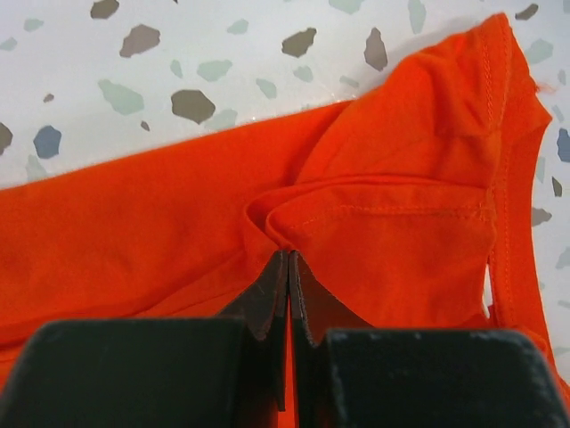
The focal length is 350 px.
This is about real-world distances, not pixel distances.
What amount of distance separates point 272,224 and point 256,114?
56 millimetres

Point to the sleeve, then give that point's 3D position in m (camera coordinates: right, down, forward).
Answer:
[463,97], at (0.078, -0.055, 0.157)

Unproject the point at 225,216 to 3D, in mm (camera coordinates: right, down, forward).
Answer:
(-33, -2, 175)

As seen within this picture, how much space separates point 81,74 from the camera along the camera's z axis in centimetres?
16.4

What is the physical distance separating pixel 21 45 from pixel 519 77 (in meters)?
0.241

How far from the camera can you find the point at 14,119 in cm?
16.3

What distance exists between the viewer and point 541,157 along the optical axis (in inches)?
7.82

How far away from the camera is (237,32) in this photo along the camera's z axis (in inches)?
6.72

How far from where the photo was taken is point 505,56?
6.16 inches

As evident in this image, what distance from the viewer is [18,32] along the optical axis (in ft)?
0.522

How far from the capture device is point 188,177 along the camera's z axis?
6.73 inches

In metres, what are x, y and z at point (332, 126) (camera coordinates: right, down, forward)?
(0.019, -0.044, 0.165)

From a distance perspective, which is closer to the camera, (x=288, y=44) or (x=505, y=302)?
(x=288, y=44)

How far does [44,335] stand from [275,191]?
14.0cm

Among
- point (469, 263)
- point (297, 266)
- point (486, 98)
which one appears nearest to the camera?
point (297, 266)

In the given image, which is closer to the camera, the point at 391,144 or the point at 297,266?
the point at 297,266

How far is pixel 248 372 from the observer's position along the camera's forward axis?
0.043 meters

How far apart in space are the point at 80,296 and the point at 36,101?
9.5 centimetres
